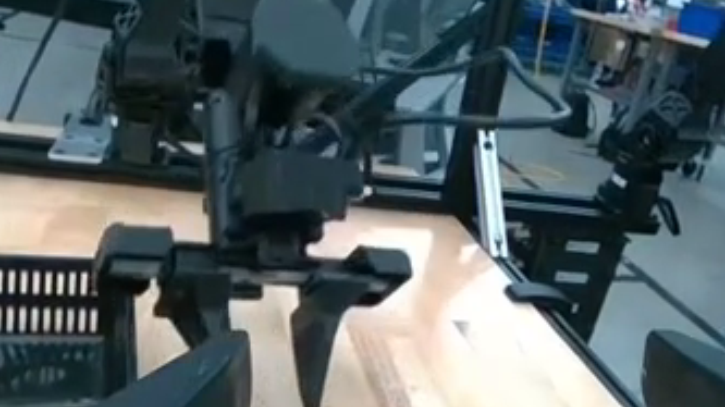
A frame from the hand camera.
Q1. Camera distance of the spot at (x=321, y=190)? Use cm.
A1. approx. 38.0 cm

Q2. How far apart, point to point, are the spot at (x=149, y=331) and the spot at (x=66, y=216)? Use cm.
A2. approx. 19.9 cm

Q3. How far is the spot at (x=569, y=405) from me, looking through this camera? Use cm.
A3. approx. 47.8 cm

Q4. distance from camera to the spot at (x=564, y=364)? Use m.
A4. approx. 0.534 m

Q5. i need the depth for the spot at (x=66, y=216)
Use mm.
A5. approx. 625 mm

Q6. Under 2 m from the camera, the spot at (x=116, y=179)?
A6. yes

